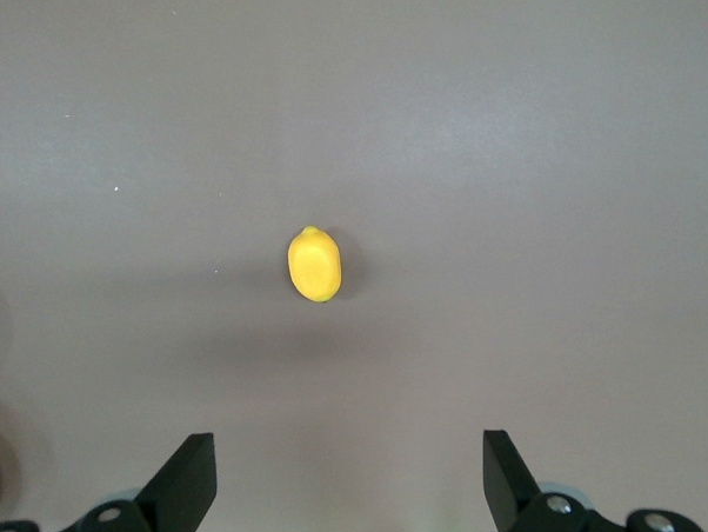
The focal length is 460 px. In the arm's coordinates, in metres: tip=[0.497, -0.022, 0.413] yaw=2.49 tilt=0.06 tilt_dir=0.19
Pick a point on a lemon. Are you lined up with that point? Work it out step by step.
Lemon: at (312, 253)
Where the gripper would land: (380, 267)
Error right in the image ≈ -0.076 m
Error up in the image ≈ 0.025 m
Image right, in the arm's axes = (cos(yaw), sin(yaw)) = (cos(2.49), sin(2.49)) = (-0.795, 0.606)
Image up, in the arm's axes = (-sin(yaw), cos(yaw)) = (-0.606, -0.795)
Move = error right · image right + error up · image up = -0.076 · (-0.795, 0.606) + 0.025 · (-0.606, -0.795) = (0.045, -0.066) m
Target = tip + move = (0.497, -0.022) + (0.045, -0.066) = (0.542, -0.088) m
Distance to move = √(0.045² + (-0.066)²) = 0.080 m
Lined up (within 0.02 m)? 0.080 ≥ 0.02, so no
